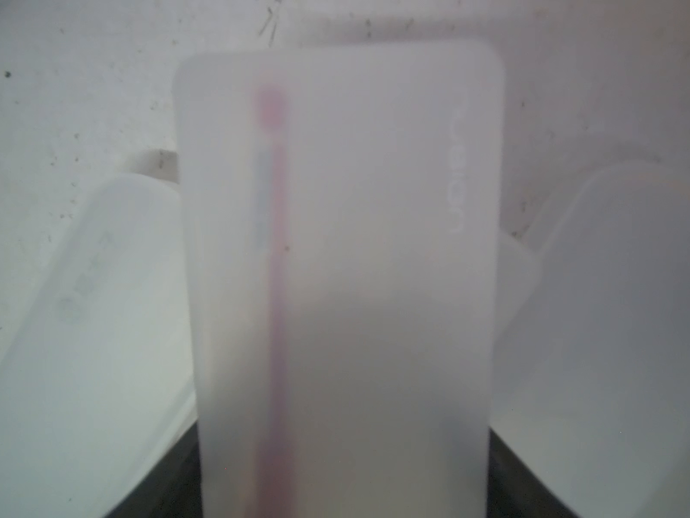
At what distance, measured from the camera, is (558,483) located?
12.2cm

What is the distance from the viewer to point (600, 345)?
0.115 meters

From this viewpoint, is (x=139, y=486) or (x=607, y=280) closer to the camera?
(x=139, y=486)

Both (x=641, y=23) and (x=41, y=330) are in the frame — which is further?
(x=41, y=330)

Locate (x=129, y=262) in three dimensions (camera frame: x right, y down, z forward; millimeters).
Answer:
(-92, 1, 121)

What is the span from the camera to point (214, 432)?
2.87 inches

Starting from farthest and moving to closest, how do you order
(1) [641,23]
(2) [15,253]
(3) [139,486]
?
(2) [15,253]
(1) [641,23]
(3) [139,486]

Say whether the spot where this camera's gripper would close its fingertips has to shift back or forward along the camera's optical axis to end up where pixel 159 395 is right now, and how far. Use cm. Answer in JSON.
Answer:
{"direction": "forward", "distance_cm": 3.0}

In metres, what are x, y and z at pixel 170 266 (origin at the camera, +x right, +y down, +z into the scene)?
(-0.074, 0.003, 0.120)

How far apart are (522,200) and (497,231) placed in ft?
0.047

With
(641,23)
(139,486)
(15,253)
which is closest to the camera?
(139,486)

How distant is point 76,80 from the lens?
0.113 meters

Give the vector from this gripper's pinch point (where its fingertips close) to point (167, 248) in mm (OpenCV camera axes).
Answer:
(-72, -53, 23)

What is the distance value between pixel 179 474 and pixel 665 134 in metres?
0.180

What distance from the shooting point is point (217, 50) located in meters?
0.109

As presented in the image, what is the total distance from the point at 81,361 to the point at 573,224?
0.692 ft

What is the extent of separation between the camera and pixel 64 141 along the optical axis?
11.6cm

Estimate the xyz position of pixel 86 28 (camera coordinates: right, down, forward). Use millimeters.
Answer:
(-103, -85, 110)

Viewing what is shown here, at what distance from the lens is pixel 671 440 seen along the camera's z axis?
11.8cm

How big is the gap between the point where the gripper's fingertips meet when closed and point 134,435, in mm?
102

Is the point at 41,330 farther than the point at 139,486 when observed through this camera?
Yes

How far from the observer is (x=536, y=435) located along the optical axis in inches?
4.74

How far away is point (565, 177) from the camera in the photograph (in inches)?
4.27

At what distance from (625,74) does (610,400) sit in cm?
11.3

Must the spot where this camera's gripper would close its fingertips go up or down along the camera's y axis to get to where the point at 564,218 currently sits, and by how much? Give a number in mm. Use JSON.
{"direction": "up", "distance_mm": 63}

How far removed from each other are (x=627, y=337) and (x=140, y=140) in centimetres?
20.4

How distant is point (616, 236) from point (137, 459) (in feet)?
0.711
